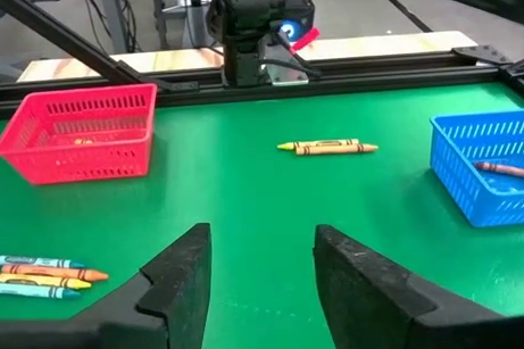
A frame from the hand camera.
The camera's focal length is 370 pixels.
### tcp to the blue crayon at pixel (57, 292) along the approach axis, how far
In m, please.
0.150 m

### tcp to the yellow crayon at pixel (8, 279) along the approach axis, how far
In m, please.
0.162 m

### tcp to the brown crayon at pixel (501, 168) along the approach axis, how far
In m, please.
0.260 m

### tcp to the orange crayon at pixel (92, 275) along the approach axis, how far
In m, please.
0.164 m

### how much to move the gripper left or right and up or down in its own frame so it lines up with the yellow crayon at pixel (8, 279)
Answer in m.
0.199 m to the left, then 0.129 m down

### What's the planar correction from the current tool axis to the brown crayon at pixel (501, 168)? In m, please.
0.262 m to the right, then 0.064 m down

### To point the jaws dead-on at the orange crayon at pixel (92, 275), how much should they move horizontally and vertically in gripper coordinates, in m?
0.129 m to the left, then 0.126 m down

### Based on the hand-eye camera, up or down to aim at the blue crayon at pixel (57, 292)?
down

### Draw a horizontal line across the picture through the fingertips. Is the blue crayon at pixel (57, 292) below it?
yes

